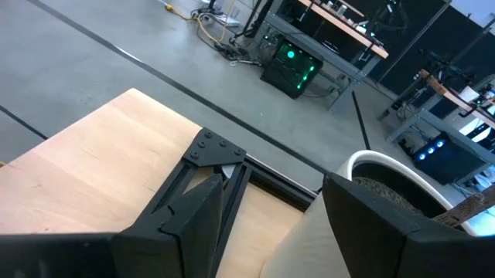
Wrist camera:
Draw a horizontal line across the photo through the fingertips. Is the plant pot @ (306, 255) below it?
Yes.
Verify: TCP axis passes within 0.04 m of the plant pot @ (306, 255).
No.
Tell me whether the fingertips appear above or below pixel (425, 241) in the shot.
Above.
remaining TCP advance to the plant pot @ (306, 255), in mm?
37 mm.
